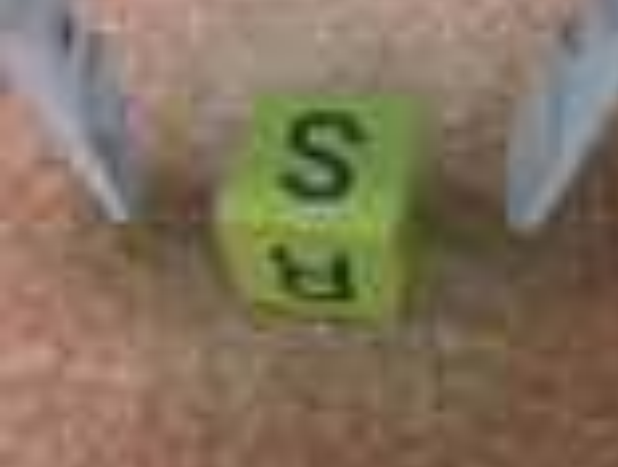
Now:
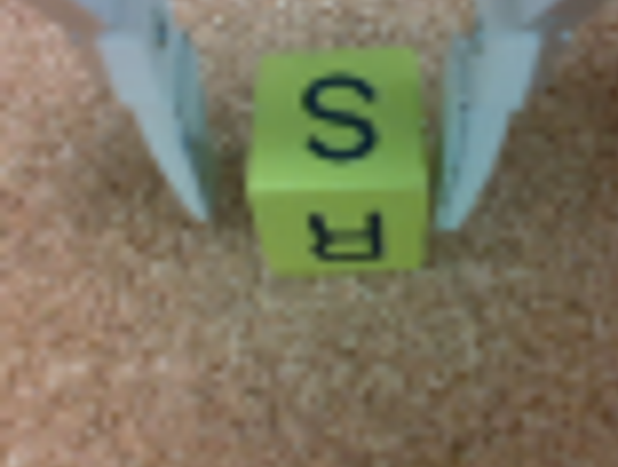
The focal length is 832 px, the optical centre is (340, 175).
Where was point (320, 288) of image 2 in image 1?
[288, 323]
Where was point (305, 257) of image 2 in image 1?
[273, 288]
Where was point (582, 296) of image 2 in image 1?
[552, 379]
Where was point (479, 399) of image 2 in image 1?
[420, 466]
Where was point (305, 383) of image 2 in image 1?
[248, 415]
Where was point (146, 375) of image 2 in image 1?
[101, 377]
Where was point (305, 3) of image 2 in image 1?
[342, 37]
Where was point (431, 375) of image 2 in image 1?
[376, 432]
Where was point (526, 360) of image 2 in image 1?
[478, 434]
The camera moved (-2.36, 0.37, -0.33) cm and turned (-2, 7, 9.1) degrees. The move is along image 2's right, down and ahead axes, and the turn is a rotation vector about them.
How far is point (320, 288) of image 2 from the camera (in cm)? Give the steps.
Match in image 1: (288, 323)
Lens distortion: small
Without the rotation = (288, 323) rotated by (2, -7, -9.1) degrees = (208, 310)
Parallax in x = 208 − 320 = -112 px
Pixels from centre = 208 − 340 = -132 px
Depth = (focal length × move right − pixels from centre × move ahead) / parallax = (832 × (-2.36) − (-132) × (-0.33)) / (-112) = (-1963.52 − 43.56) / (-112) = -2007.08 / (-112) = 17.9 cm
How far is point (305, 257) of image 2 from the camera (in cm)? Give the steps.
Match in image 1: (273, 288)
Lens distortion: small
Without the rotation = (273, 288) rotated by (2, -7, -9.1) degrees = (187, 278)
Parallax in x = 187 − 305 = -118 px
Pixels from centre = 187 − 340 = -153 px
Depth = (focal length × move right − pixels from centre × move ahead) / parallax = (832 × (-2.36) − (-153) × (-0.33)) / (-118) = (-1963.52 − 50.49) / (-118) = -2014.01 / (-118) = 17.1 cm
